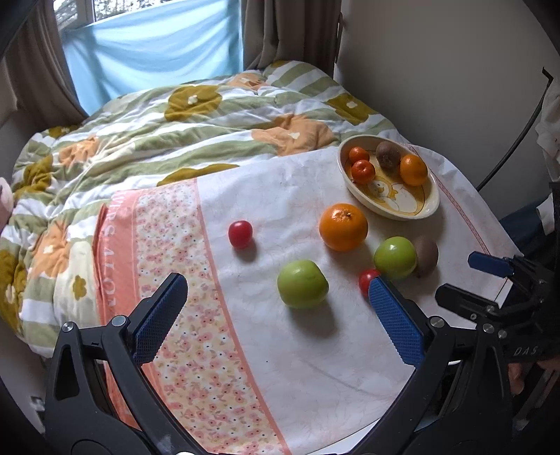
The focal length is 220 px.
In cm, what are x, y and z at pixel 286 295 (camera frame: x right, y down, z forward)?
(0.7, 7.9, 19.9)

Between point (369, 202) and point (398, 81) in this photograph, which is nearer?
point (369, 202)

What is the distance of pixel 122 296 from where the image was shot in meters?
0.207

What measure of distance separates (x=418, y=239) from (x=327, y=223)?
0.137m

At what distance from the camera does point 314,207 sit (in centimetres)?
30.7

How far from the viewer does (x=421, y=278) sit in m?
0.228

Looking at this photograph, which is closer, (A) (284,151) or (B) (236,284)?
(B) (236,284)

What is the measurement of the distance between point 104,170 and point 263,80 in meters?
0.893

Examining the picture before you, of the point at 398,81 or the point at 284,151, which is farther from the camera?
the point at 398,81

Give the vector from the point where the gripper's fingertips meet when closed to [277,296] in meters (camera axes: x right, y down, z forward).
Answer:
(-0.002, 0.059, 0.101)

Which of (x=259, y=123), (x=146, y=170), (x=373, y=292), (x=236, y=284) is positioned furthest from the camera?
(x=259, y=123)

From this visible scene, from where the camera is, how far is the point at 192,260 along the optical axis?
24.9 cm

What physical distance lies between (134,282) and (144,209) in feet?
0.388

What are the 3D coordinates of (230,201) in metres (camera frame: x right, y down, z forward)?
(-0.070, -0.019, 0.306)

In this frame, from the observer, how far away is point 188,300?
219mm

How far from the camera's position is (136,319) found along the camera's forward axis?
0.211 ft

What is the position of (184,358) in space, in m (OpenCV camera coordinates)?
(-0.102, 0.158, 0.179)

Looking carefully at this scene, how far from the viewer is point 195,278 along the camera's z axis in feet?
0.775

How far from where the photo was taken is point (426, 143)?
32.21 inches

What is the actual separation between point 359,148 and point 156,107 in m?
0.877

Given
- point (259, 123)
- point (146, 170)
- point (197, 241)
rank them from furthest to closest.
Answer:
point (259, 123) > point (146, 170) > point (197, 241)

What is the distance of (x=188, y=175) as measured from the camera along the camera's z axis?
22.69 inches

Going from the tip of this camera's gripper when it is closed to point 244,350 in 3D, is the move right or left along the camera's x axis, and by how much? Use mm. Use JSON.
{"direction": "left", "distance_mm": 37}

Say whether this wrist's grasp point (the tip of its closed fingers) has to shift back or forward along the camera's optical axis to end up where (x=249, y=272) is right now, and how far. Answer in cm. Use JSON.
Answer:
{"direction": "forward", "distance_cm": 11.6}

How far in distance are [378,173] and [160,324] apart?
0.382 m

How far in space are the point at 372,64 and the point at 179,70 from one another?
1168 millimetres

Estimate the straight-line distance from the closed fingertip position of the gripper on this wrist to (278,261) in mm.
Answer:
128
